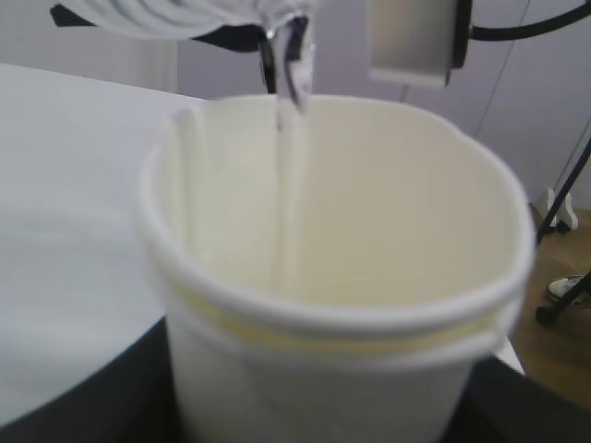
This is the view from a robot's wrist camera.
point 584,134-point 15,411 closer to camera ... point 15,411
estimated depth of point 89,196 ... 30.0 cm
point 55,297 → point 15,411 length ... 6.2 cm
point 63,348 camera range ... 19.4 cm
point 89,196 / point 126,49 distance ... 88.4 cm
point 55,297 distance from viewpoint ... 21.9 cm
more distant of point 490,52 / point 126,49 ... point 490,52
